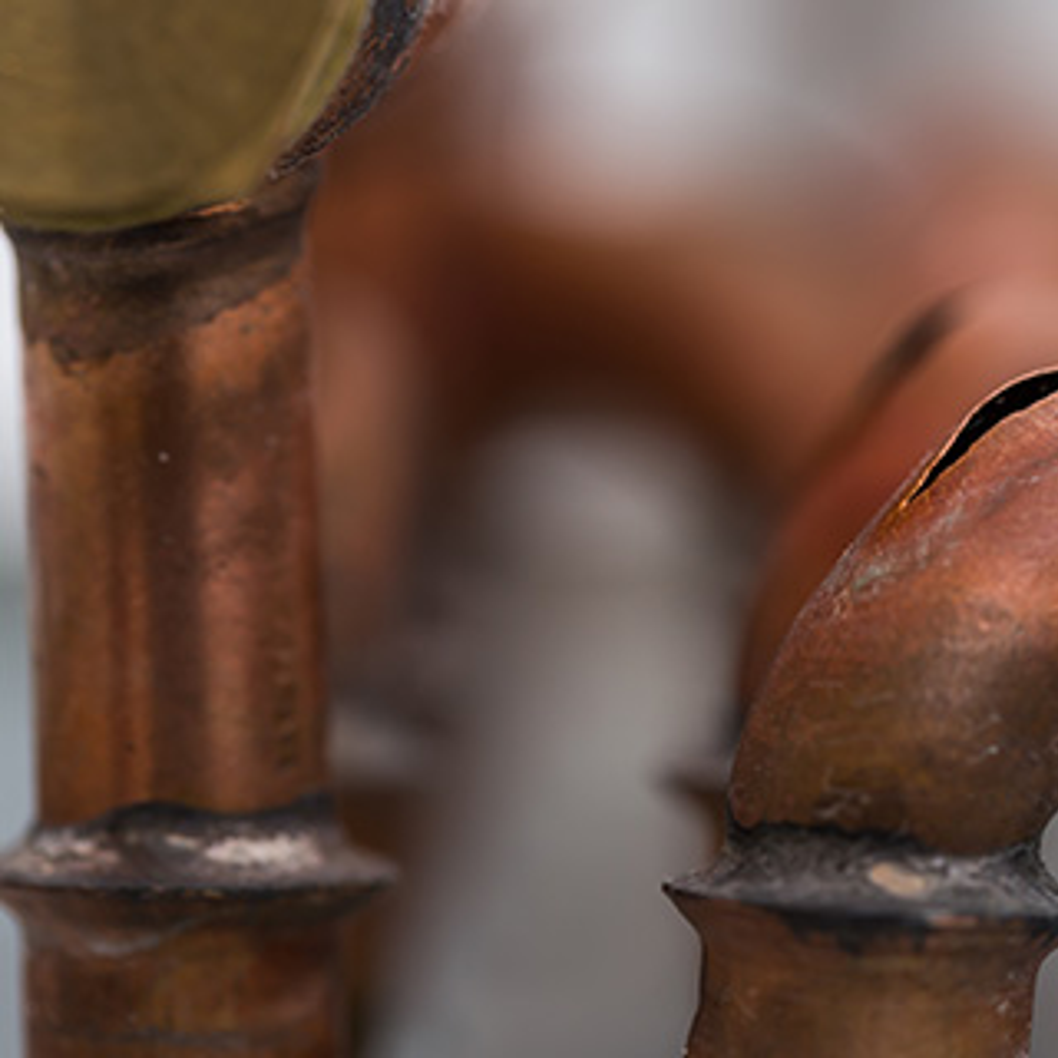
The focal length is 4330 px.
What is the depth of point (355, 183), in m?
0.233
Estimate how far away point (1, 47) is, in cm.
13.6
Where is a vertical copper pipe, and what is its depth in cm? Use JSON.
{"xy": [176, 510], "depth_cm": 15.7}
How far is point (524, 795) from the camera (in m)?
0.230
